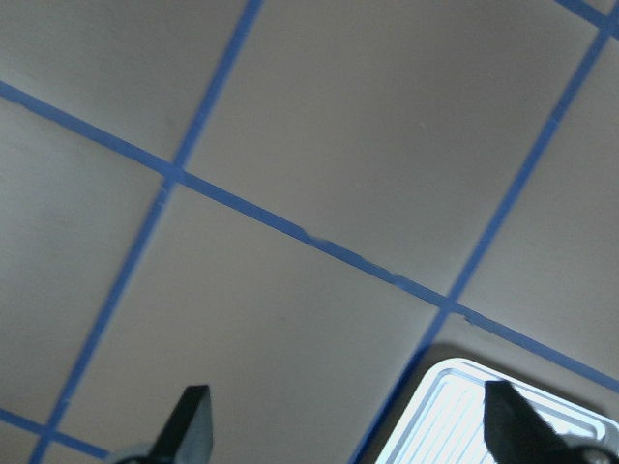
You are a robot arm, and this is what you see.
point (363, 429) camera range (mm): 376
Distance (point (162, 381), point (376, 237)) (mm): 207
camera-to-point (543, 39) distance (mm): 322
